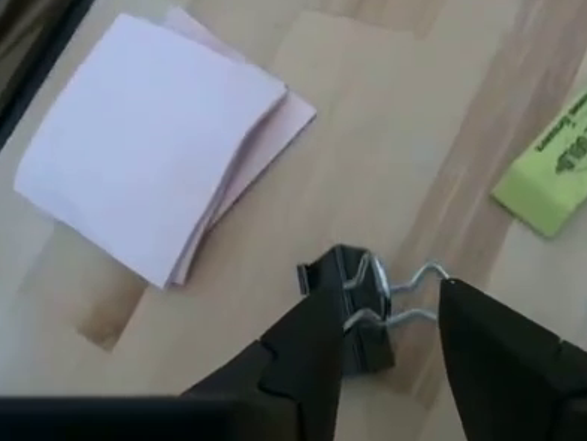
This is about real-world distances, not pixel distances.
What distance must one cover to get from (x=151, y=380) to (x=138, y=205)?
5.6 centimetres

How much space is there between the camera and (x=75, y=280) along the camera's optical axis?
17.5 cm

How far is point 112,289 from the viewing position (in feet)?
0.55

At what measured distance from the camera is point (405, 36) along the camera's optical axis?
6.08 inches

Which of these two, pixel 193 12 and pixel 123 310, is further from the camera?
pixel 193 12

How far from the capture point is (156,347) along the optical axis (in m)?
0.16

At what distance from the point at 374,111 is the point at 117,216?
0.09 meters

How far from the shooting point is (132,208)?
166mm

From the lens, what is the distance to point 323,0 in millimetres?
169

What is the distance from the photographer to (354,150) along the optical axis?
0.15 m

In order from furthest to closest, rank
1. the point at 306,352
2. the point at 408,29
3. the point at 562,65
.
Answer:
the point at 408,29 > the point at 562,65 > the point at 306,352

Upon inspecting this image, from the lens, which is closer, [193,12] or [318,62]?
[318,62]

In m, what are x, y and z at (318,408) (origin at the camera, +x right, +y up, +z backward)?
(0.004, -0.028, -0.071)

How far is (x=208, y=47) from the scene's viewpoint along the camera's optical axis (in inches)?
7.08

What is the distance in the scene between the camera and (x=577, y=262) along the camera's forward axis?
120 mm

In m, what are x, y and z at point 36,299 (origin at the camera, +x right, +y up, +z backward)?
(-0.089, -0.028, -0.178)

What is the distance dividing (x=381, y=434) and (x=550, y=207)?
0.244 ft

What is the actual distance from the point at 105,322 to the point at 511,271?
128 millimetres

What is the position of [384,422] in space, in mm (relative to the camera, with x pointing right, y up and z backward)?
(24, -53, -127)

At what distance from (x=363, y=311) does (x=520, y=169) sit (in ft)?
0.18

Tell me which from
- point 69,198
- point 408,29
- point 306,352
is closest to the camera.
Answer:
point 306,352

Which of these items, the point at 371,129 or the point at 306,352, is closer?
the point at 306,352
